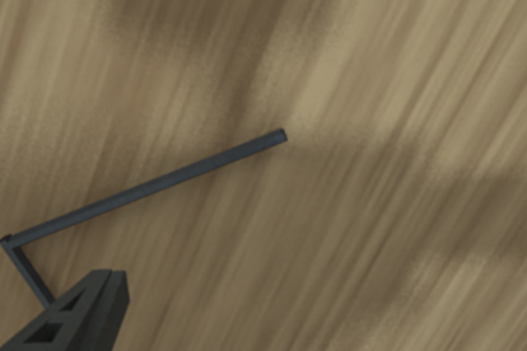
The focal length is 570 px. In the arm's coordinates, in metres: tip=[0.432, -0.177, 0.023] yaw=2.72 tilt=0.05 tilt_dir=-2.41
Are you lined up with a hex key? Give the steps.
Hex key: at (119, 201)
Where the gripper would land: (326, 174)
Gap right in the image ≈ -0.049 m
Gap up in the image ≈ -0.005 m
Image right, in the arm's axes = (cos(yaw), sin(yaw)) = (cos(2.72), sin(2.72)) = (-0.912, 0.409)
Image up, in the arm's axes = (-sin(yaw), cos(yaw)) = (-0.409, -0.912)
Move = gap right × image right + gap up × image up = -0.049 × (-0.912, 0.409) + (-0.005) × (-0.409, -0.912) = (0.047, -0.015) m
New position = tip + move = (0.432, -0.177) + (0.047, -0.015) = (0.479, -0.192) m
Distance to move = √(0.047² + (-0.015)²) = 0.049 m
Lined up (within 0.02 m)? 0.049 ≥ 0.02, so no
